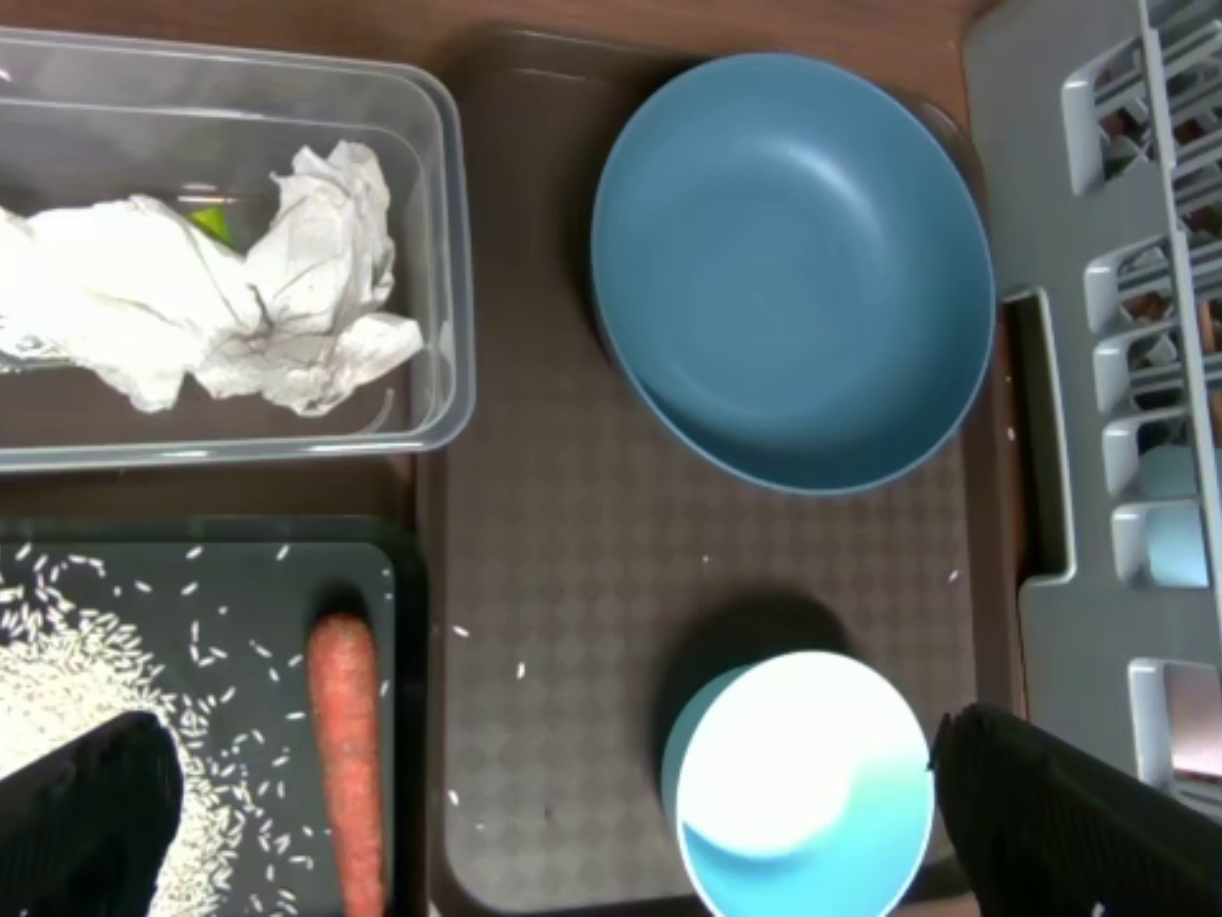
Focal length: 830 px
Interpolating halfway from the carrot toward the light blue cup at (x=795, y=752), is the new point to the left or right of where you started?
=> right
If the gripper were directly over the light blue cup but should be over the carrot, which way should it shift to correct the error, right or left?
=> left
